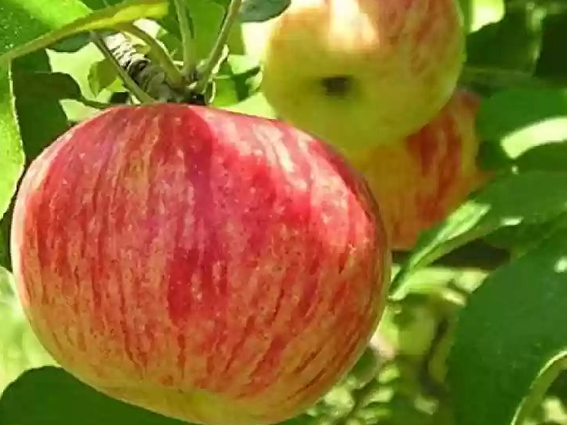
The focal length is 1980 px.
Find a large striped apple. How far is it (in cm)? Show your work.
Pixel: (200, 262)
Edge pixels: (14, 211), (381, 309)
Size in the image = √((381 - 14)² + (309 - 211)²) = 380 px
Actual size ≈ 7.8 cm
Distance from the camera = focal length × actual size / size in the image = 1980 × 7.8 / 380 = 40.6 cm
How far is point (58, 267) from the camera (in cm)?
40.9
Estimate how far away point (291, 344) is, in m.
0.409
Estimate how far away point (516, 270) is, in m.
0.462
